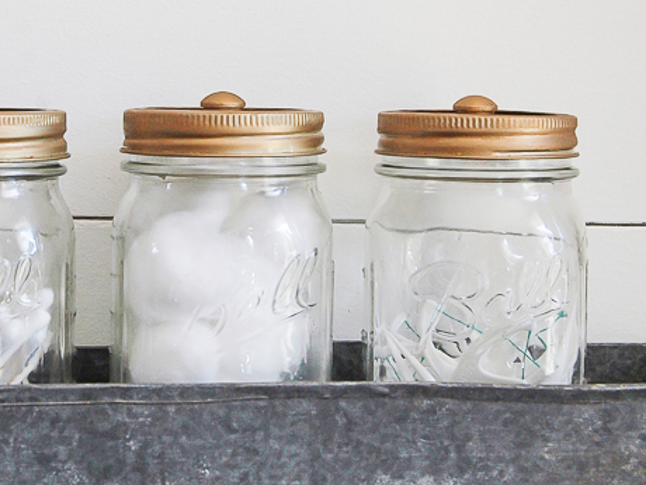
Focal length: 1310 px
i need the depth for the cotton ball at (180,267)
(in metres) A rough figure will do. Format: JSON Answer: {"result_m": 0.46}
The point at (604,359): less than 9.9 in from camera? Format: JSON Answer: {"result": false}
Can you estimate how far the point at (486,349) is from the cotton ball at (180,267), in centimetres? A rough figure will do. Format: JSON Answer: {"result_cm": 11}
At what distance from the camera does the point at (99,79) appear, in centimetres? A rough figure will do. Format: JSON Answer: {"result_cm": 54}
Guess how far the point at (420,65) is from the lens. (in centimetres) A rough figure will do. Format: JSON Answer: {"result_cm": 55}
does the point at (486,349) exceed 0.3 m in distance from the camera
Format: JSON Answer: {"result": true}
